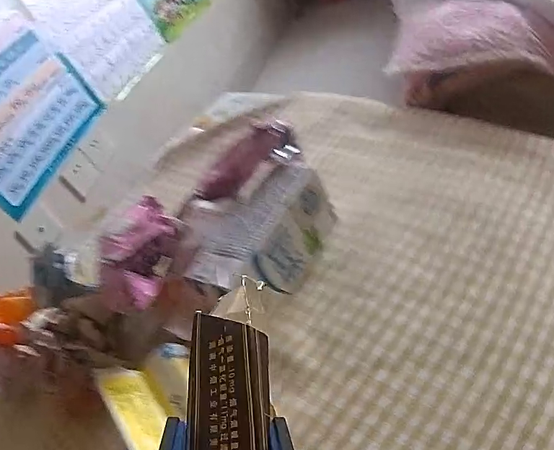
Question: Find the depth of the surface at <405, 228>. Use meters. Leave out the unit.
Answer: 0.299

Question: Checking: how far is the dark brown cigarette pack at <227, 424> from the surface at <405, 228> in meters? Leave out the unit.
Answer: 0.226

Question: What's the camera depth reading for the surface at <283, 446> in meters? Leave out the unit.
Answer: 0.094

Question: Depth of the dark brown cigarette pack at <227, 424> from the viewer in meters? Leave out the unit.
Answer: 0.102

Question: Which lies at the greater depth: the surface at <99, 130> or the surface at <25, 358>?
Answer: surface at <99, 130>

Question: Roughly how far is the surface at <25, 358> from the surface at <252, 161> in the actual scene in meters? Leave out the unit.
Answer: 0.244

Question: camera to the surface at <376, 259> distance pls
Use meters. Leave out the unit.
Answer: 0.289

